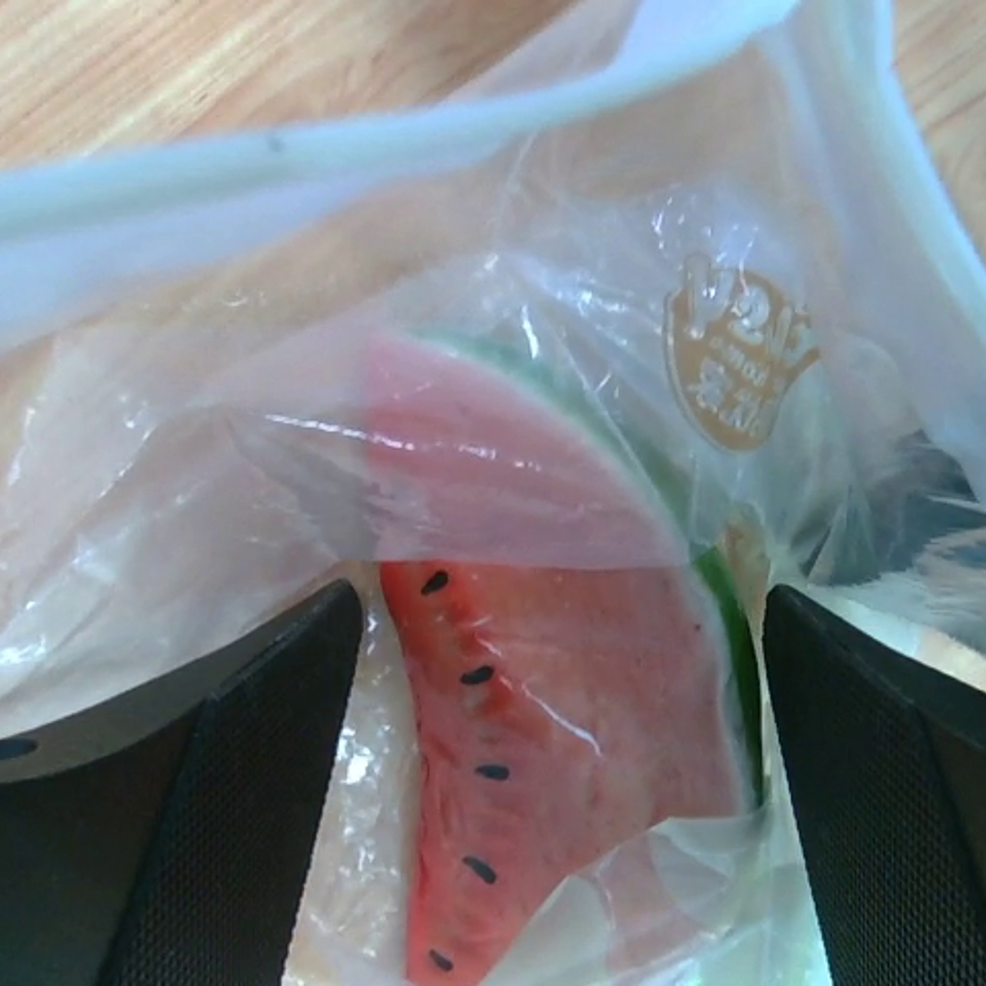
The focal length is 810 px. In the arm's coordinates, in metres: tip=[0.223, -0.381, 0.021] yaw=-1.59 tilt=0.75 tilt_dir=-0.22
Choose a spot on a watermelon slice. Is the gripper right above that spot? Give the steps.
Watermelon slice: at (586, 697)
Where the gripper would land: (560, 609)
Offset right in the image ≈ 0.004 m
Offset up in the image ≈ -0.015 m
Image right, in the arm's axes = (cos(yaw), sin(yaw)) = (cos(-1.59), sin(-1.59)) = (-0.019, -1.000)
Image up, in the arm's axes = (-sin(yaw), cos(yaw)) = (1.000, -0.019)
Move = offset right × image right + offset up × image up = 0.004 × (-0.019, -1.000) + (-0.015) × (1.000, -0.019) = (-0.015, -0.004) m
Target = tip + move = (0.223, -0.381) + (-0.015, -0.004) = (0.208, -0.385) m
Length of the move = √((-0.015)² + (-0.004)²) = 0.016 m
Lined up (within 0.02 m)? 0.016 < 0.02, so yes
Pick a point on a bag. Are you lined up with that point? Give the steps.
Bag: at (678, 224)
Where the gripper would land: (560, 609)
Offset right in the image ≈ 0.024 m
Offset up in the image ≈ 0.071 m
Image right, in the arm's axes = (cos(yaw), sin(yaw)) = (cos(-1.59), sin(-1.59)) = (-0.019, -1.000)
Image up, in the arm's axes = (-sin(yaw), cos(yaw)) = (1.000, -0.019)
Move = offset right × image right + offset up × image up = 0.024 × (-0.019, -1.000) + 0.071 × (1.000, -0.019) = (0.071, -0.025) m
Target = tip + move = (0.223, -0.381) + (0.071, -0.025) = (0.294, -0.406) m
Length of the move = √(0.071² + (-0.025)²) = 0.075 m
Lined up (within 0.02 m)? 0.075 ≥ 0.02, so no
